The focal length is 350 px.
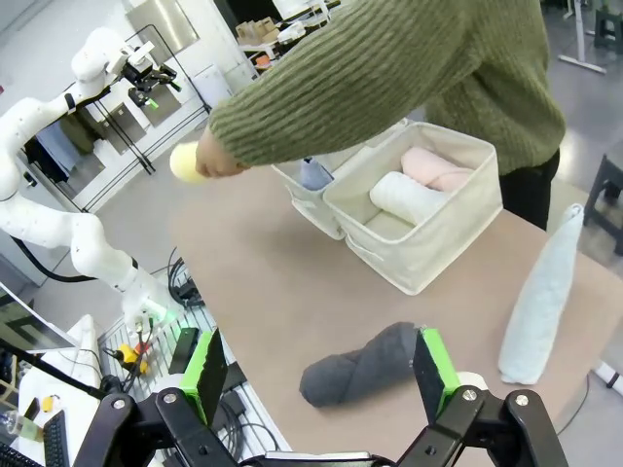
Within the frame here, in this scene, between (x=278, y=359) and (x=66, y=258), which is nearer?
(x=278, y=359)

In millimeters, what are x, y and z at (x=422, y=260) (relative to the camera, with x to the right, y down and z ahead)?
(182, 31, 565)

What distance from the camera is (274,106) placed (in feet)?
1.270

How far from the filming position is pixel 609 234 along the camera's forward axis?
1326 millimetres

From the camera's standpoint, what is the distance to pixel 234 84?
422.9 centimetres

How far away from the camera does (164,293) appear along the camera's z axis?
3.508 feet

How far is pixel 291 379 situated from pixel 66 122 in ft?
13.573

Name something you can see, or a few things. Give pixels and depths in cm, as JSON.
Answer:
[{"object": "dark grey roll", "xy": [368, 364], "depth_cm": 48.6}]

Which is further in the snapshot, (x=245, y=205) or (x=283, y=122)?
(x=245, y=205)

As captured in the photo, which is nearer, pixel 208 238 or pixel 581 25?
pixel 208 238

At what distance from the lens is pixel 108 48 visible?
748mm

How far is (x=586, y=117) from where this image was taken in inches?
70.98

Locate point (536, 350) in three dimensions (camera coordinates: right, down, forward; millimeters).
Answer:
(313, 152, 409)

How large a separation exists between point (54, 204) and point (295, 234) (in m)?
4.151

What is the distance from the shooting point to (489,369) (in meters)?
0.476

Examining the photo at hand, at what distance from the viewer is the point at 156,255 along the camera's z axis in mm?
2702

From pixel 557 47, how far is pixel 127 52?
360.2 centimetres

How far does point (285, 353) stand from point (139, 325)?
2.007 ft
